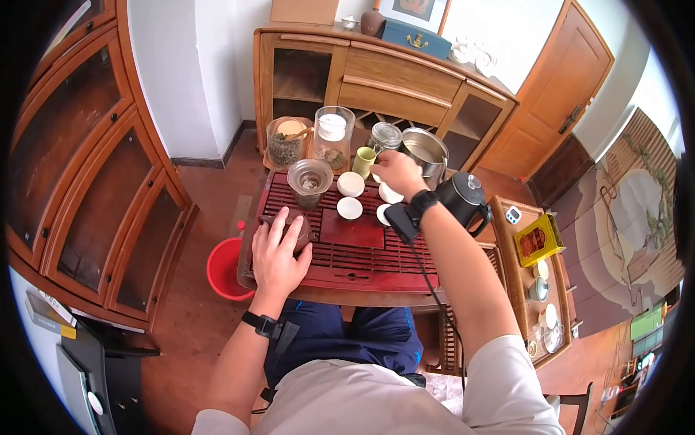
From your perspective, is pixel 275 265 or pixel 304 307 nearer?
pixel 275 265

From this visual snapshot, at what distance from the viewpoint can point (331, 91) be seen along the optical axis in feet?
3.042

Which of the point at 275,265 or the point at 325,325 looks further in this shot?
the point at 325,325

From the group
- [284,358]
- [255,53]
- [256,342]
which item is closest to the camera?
[256,342]

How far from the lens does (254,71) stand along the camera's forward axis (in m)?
0.813

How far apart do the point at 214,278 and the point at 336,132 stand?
626mm

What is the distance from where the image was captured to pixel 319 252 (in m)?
0.450

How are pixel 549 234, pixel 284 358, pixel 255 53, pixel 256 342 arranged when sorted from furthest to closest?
pixel 255 53 → pixel 549 234 → pixel 284 358 → pixel 256 342

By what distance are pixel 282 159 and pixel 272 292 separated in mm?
349

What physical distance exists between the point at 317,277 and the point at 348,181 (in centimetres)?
22.2

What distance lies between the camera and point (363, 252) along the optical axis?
0.464 metres

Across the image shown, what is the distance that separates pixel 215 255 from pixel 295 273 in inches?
18.20

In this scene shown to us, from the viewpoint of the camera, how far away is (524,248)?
62.0 centimetres

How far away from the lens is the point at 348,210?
45.3 cm

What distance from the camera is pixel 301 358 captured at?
437 mm

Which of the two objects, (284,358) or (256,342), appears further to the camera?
(284,358)

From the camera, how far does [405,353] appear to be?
1.508ft

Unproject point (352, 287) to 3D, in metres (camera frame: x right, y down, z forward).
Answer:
(0.011, 0.137, 0.427)

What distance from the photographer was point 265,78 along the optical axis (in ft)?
2.769

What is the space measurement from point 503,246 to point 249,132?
5.508 feet

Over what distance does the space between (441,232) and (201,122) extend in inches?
50.88

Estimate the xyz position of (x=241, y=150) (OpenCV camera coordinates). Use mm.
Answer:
(-725, -450, 1363)

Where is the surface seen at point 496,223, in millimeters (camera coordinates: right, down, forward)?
(547, 27, 697)
